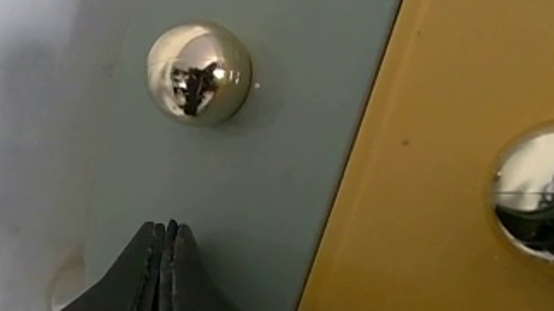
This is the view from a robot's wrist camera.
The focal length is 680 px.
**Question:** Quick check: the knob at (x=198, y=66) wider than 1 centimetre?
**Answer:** Yep

